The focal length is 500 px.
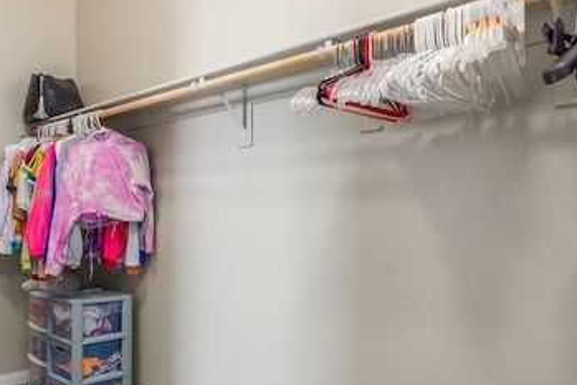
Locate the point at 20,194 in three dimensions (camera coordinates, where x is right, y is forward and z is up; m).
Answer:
(-1.39, 2.45, -0.01)

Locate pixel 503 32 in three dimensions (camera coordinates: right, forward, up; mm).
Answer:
(463, 1206, 352)

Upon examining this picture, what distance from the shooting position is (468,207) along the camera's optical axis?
158cm

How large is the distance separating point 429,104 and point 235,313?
1.19m

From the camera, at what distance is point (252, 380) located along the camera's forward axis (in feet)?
6.82

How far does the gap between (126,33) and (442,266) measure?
83.4 inches

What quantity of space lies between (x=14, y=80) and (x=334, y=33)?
2.18m

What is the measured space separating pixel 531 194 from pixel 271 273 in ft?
3.15

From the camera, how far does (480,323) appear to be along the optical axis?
5.06ft

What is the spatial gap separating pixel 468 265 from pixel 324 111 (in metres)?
0.72

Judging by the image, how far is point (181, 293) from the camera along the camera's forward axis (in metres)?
2.38

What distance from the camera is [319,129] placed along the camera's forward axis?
1.91m

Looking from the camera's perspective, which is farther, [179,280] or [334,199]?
[179,280]

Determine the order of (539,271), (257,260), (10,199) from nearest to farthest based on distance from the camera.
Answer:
(539,271), (257,260), (10,199)

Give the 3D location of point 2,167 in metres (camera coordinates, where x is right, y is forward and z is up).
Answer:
(-1.61, 2.64, 0.14)

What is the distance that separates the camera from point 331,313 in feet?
6.07

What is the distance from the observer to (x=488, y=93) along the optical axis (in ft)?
4.67

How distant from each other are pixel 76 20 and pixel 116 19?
1.60 ft

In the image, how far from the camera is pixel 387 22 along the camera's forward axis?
158 centimetres

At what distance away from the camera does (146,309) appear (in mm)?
2545

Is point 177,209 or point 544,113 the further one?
point 177,209

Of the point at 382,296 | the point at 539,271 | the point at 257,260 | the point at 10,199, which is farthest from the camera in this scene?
the point at 10,199
